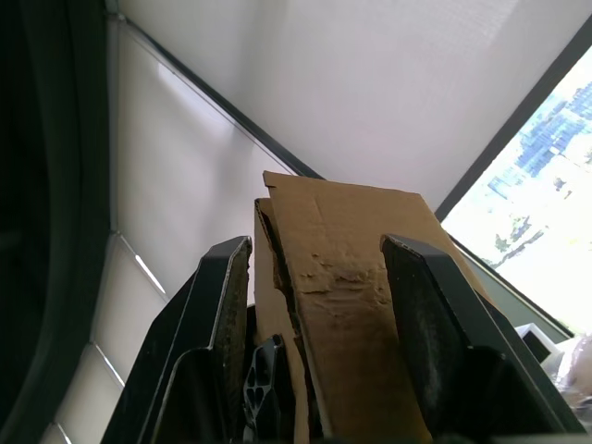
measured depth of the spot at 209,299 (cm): 7
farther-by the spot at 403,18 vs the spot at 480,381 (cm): 66
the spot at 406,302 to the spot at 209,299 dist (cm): 4
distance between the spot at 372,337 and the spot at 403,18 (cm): 79
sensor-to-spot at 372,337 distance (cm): 9
